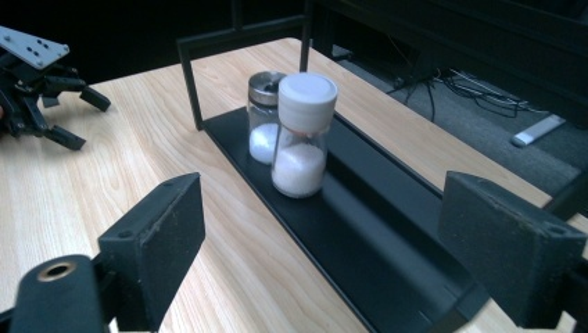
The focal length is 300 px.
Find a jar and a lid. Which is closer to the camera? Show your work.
Jar: at (307, 92), depth ≈ 27.8 cm
Lid: at (264, 81), depth ≈ 34.8 cm
Comparison: 27.8 < 34.8
Closer: jar
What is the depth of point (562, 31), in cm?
22.3
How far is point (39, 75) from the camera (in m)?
0.366
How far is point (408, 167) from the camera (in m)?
0.411
